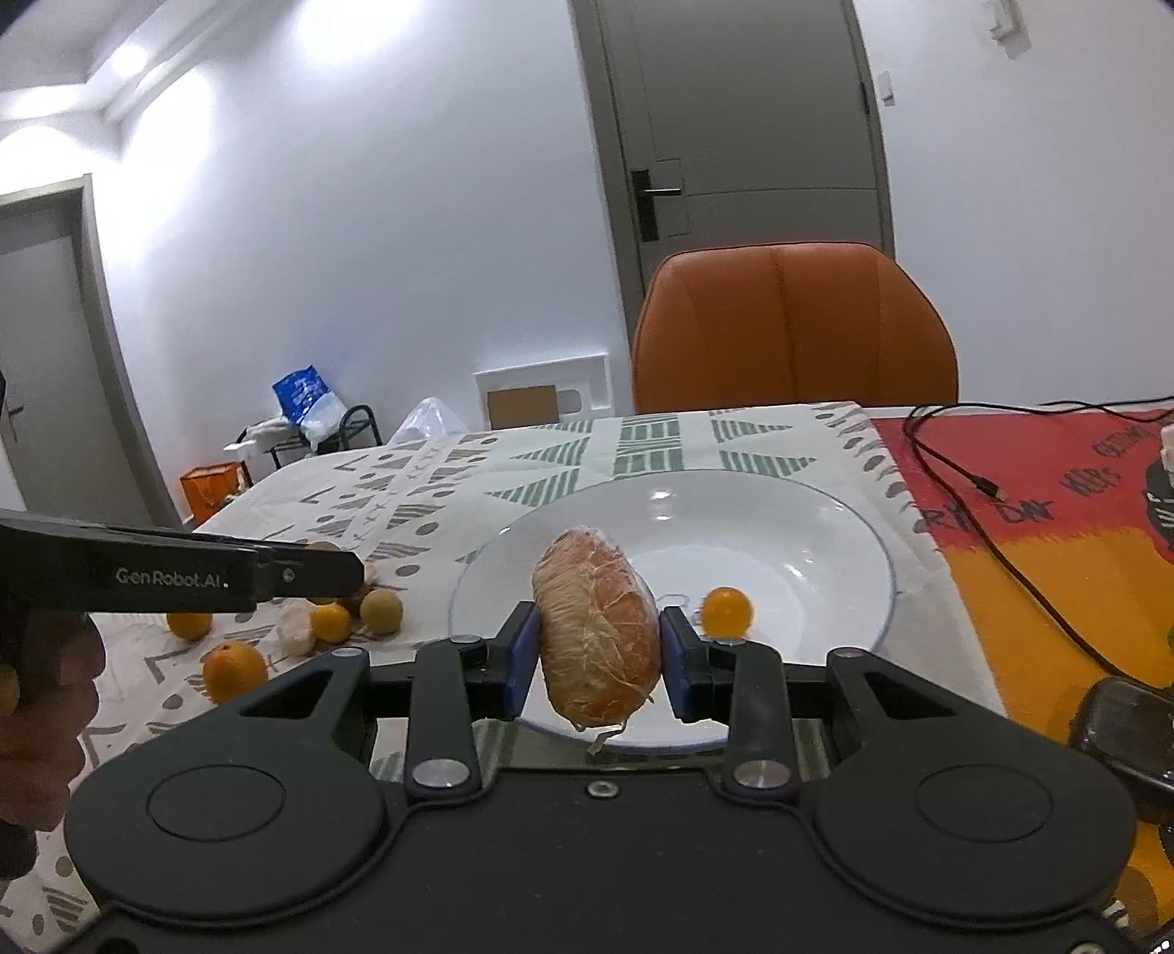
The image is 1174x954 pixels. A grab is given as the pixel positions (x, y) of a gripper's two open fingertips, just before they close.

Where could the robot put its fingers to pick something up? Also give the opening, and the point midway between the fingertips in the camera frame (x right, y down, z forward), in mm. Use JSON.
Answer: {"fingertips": [[350, 655], [412, 589]], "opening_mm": 66, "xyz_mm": [-132, 81, 303]}

